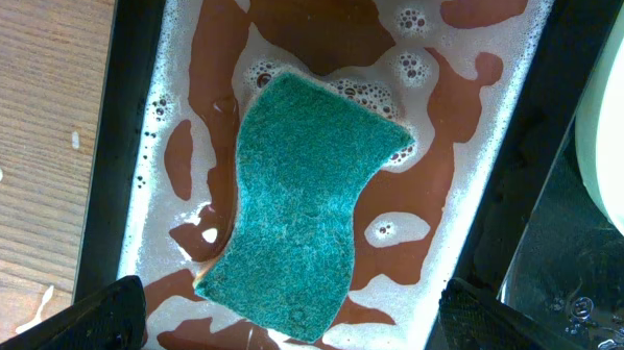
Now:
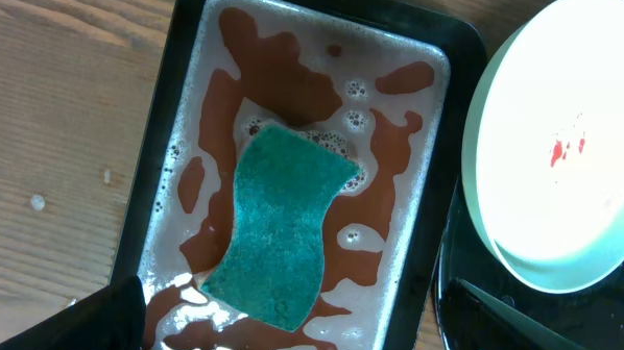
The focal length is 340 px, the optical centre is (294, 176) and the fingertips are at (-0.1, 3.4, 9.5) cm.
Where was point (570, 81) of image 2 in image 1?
out of view
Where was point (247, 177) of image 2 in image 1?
[254, 148]
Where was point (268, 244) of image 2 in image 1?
[282, 238]
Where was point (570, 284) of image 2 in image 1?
out of view
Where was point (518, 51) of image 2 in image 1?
out of view
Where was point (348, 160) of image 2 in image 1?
[394, 126]
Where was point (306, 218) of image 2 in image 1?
[333, 203]
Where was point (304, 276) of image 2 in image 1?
[328, 276]
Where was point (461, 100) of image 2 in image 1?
[567, 35]
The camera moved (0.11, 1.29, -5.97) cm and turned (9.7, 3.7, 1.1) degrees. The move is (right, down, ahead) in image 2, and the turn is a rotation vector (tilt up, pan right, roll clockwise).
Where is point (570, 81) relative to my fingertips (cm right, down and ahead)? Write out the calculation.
Same point in image 1: out of view, so can't triangulate
Depth ≈ 23.4 cm
Right of the camera ≈ 19.2 cm
Down from the camera ≈ -6.7 cm
Offset = (right, down, depth) - fingertips = (19.2, -6.7, 23.4) - (-0.1, 3.4, 9.5) = (19.3, -10.1, 13.9) cm
If I closed now, would that point be between the fingertips? no
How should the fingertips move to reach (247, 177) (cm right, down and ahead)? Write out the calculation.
Same point in image 1: (254, 148)
Lens distortion: small
Without the rotation = (254, 148) rotated by (-9.7, -3.7, -1.1) degrees = (231, 207)
Disparity in y = 207 - 177 = 30 px
Pixels from centre = 207 - 176 = 31 px
Depth = (focal length · move down - pixels from centre · move ahead) / disparity = (340 · 1.29 - 31 · (-5.97)) / 30 = (438.6 - (-185.07)) / 30 = 623.67 / 30 = 20.8 cm
Right of the camera = (x - centre x) · depth / focal length = (247 - 294) · 20.8 / 340 = -2.9 cm
Down from the camera = (y - centre y) · depth / focal length = (177 - 176) · 20.8 / 340 = 0.1 cm
Offset = (right, down, depth) - fingertips = (-2.9, 0.1, 20.8) - (-0.1, 3.4, 9.5) = (-2.8, -3.3, 11.3) cm
If I closed now, would that point be between the fingertips? no
